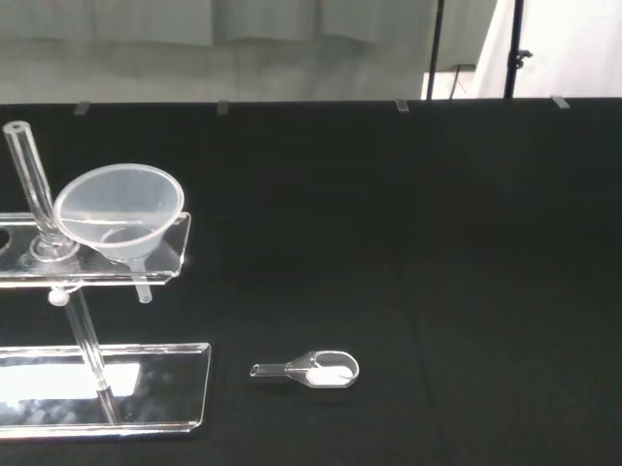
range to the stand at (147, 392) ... 57.0cm
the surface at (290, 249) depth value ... 73.7cm
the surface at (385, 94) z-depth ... 124.6cm
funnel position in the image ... (120, 211)
